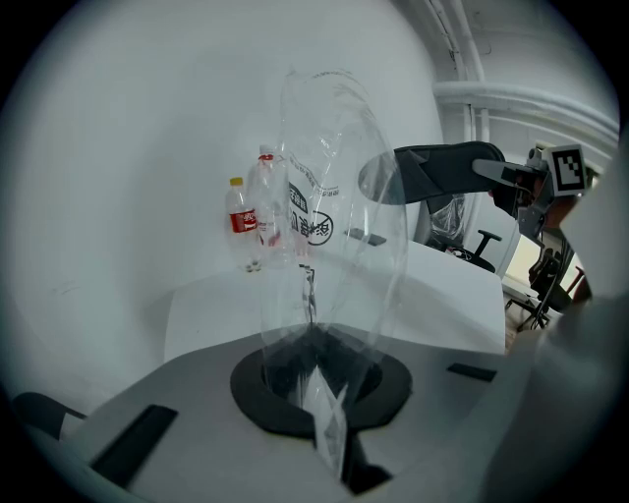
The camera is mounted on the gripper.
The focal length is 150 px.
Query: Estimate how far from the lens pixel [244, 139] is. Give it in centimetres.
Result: Approximately 27.9 centimeters.
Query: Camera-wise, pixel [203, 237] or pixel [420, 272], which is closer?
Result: Pixel [203, 237].
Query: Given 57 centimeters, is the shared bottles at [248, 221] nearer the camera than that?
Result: Yes.
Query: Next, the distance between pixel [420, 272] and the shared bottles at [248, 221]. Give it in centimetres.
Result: Approximately 47.1 centimeters.
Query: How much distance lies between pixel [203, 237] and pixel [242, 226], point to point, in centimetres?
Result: Approximately 10.3 centimeters.
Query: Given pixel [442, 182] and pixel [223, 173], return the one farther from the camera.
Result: Pixel [223, 173].
